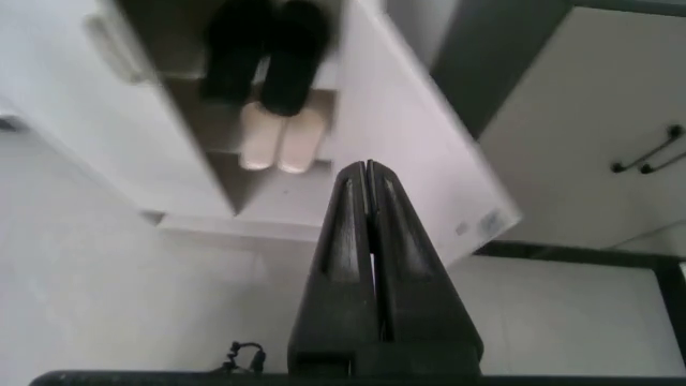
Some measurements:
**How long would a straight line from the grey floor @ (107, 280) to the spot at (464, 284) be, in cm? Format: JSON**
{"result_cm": 107.3}

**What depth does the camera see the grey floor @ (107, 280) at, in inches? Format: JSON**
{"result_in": 40.3}

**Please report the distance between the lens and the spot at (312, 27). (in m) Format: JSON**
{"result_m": 0.597}

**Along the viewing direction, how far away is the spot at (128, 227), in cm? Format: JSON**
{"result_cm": 108.7}

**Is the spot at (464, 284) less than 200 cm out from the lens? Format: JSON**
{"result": true}

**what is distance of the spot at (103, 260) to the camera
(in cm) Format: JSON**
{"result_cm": 104.5}

